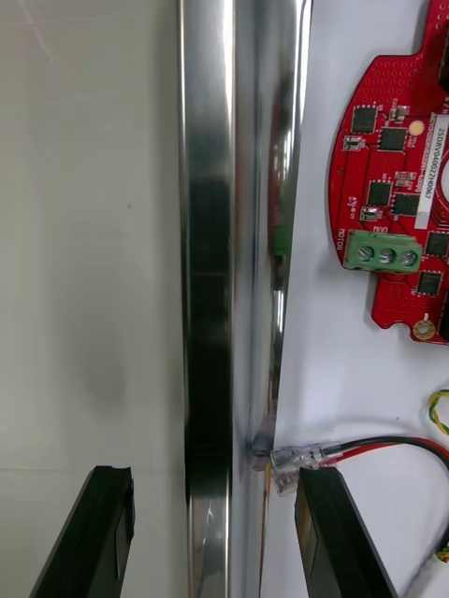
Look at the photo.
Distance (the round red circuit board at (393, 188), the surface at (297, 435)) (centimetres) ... 8
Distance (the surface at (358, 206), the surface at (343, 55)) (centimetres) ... 4
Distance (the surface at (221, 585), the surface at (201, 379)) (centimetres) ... 6
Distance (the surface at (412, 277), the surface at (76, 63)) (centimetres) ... 11
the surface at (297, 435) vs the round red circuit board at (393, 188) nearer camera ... round red circuit board at (393, 188)
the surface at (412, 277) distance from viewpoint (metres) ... 0.10
